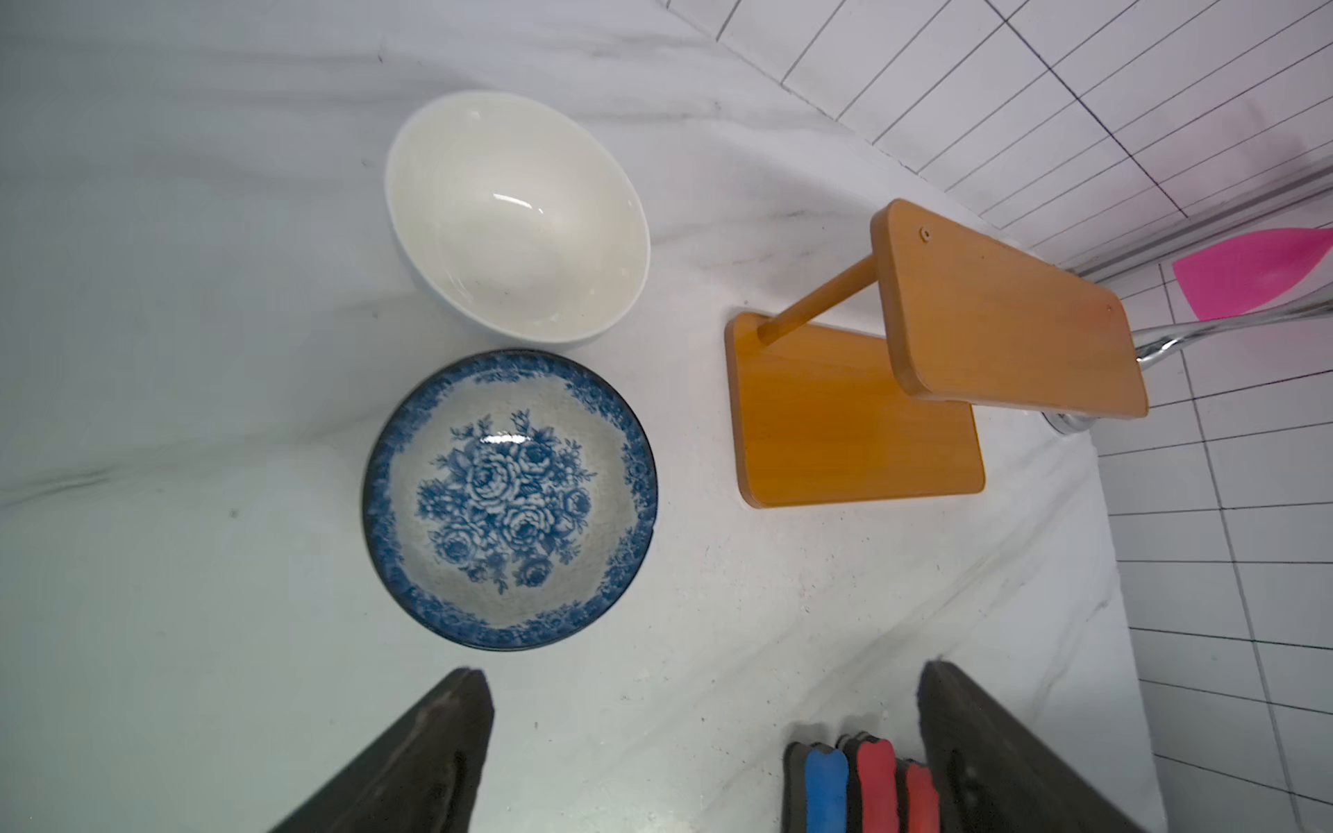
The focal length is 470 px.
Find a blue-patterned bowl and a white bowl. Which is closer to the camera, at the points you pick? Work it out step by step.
Blue-patterned bowl: pixel (511, 473), depth ≈ 24.0 cm
White bowl: pixel (516, 212), depth ≈ 27.1 cm
Comparison: 24.0 < 27.1
Closer: blue-patterned bowl
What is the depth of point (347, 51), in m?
0.25
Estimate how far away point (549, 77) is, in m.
0.32
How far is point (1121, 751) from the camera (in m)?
0.52
